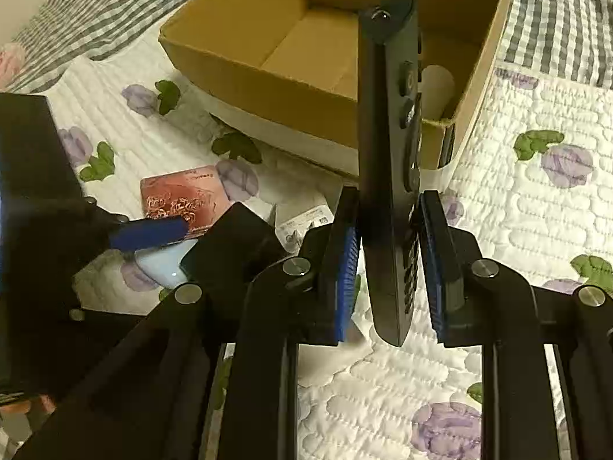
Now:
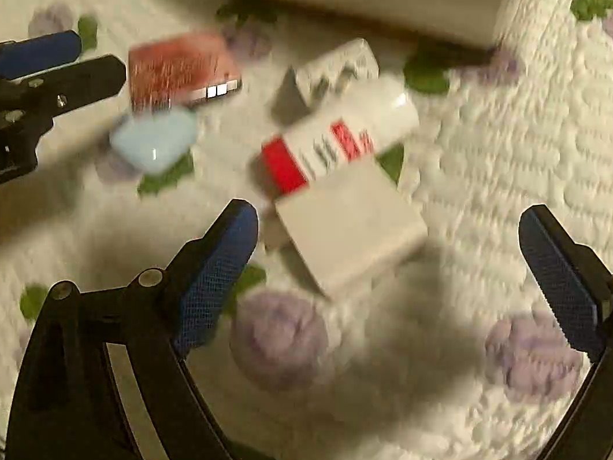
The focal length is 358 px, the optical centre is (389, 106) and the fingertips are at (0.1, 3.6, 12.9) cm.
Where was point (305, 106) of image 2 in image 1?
[284, 250]
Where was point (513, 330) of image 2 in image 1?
[433, 413]
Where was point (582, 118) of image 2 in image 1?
[505, 256]
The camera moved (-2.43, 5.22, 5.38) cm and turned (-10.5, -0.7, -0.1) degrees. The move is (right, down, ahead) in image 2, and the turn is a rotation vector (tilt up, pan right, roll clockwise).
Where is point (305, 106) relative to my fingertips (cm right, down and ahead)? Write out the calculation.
Same point in image 1: (284, 250)
Lens distortion: too large to triangulate
Depth ~ 20.1 cm
Right of the camera = (x - centre x) * depth / focal length = (305 - 389) * 20.1 / 358 = -4.7 cm
Down from the camera = (y - centre y) * depth / focal length = (106 - 106) * 20.1 / 358 = 0.0 cm
From the fingertips = (right, down, depth) - fingertips = (-4.7, 0.0, 20.1) - (0.1, 3.6, 12.9) = (-4.8, -3.6, 7.2) cm
Between the fingers? no
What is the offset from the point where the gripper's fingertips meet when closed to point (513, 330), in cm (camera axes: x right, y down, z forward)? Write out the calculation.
Same point in image 1: (433, 413)
Lens distortion: too large to triangulate
Depth ~ 12.0 cm
Right of the camera ~ 5.1 cm
Down from the camera ~ 9.2 cm
From the fingertips = (right, down, depth) - fingertips = (5.1, 9.2, 12.0) - (0.1, 3.6, 12.9) = (5.0, 5.6, -0.9) cm
Between the fingers? no
